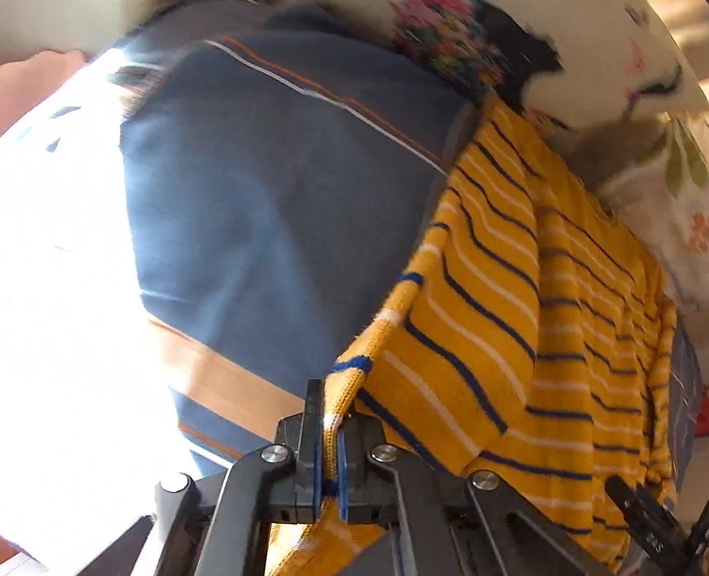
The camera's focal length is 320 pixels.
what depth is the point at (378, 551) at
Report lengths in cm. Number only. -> 13.8
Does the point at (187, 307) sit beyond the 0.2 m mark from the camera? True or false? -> false
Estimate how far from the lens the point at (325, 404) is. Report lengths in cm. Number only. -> 10.0
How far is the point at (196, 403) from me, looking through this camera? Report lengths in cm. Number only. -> 13.6
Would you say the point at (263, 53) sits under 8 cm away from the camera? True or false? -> false
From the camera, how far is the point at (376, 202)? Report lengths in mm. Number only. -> 212
